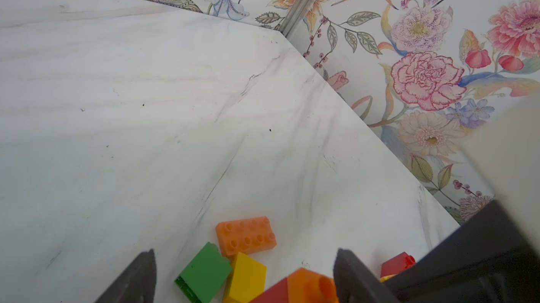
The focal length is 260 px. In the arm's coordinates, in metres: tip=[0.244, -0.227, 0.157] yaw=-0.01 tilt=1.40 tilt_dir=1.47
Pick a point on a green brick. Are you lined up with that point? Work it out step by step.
Green brick: pixel (208, 270)
Where the gripper would land, going straight down: below the image
Error right in the image: about 0.032 m
Error up in the image: about 0.054 m
Image right, in the arm's axes = (cos(yaw), sin(yaw)) = (cos(-0.01), sin(-0.01)) = (1.000, -0.010)
Image up, in the arm's axes = (-sin(yaw), cos(yaw)) = (0.010, 1.000)
Move = error right * image right + error up * image up = 0.032 * (1.000, -0.010) + 0.054 * (0.010, 1.000) = (0.033, 0.054) m
New position = tip + move = (0.244, -0.227) + (0.033, 0.054) = (0.277, -0.173) m
Length of the move = sqrt(0.033^2 + 0.054^2) = 0.063 m
Lined up (within 0.02 m)? 0.063 >= 0.02, so no
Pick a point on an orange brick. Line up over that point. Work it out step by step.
Orange brick: pixel (246, 235)
Where the gripper would land, going straight down: below the image
Error right in the image: about 0.071 m
Error up in the image: about 0.096 m
Image right, in the arm's axes = (cos(yaw), sin(yaw)) = (cos(-0.01), sin(-0.01)) = (1.000, -0.010)
Image up, in the arm's axes = (-sin(yaw), cos(yaw)) = (0.010, 1.000)
Move = error right * image right + error up * image up = 0.071 * (1.000, -0.010) + 0.096 * (0.010, 1.000) = (0.072, 0.095) m
New position = tip + move = (0.244, -0.227) + (0.072, 0.095) = (0.316, -0.132) m
Length of the move = sqrt(0.072^2 + 0.095^2) = 0.119 m
Lined up before moving (within 0.02 m)? 0.119 >= 0.02, so no
